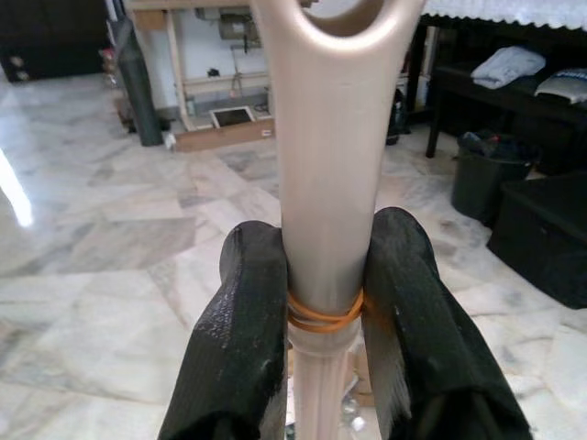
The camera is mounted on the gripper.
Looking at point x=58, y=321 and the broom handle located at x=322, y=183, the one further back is point x=58, y=321.
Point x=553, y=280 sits 104.8 centimeters from the camera.
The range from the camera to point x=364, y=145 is 6.8 centimeters.
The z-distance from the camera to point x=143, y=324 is 102.8 centimeters.
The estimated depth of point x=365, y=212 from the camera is 7.9 centimeters.
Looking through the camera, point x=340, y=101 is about 6.2 centimeters away.
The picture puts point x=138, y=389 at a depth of 88.3 centimeters.
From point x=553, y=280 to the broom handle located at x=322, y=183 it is 123.0 centimeters.
